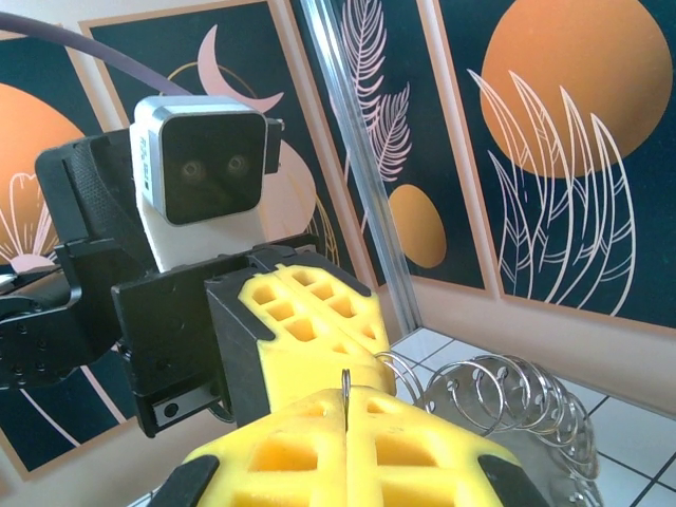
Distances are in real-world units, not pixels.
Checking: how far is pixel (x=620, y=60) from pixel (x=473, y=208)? 295 mm
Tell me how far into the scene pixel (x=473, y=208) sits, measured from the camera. 690 mm
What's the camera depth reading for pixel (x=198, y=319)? 165 mm
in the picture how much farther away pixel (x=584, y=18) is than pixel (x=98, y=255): 209 mm
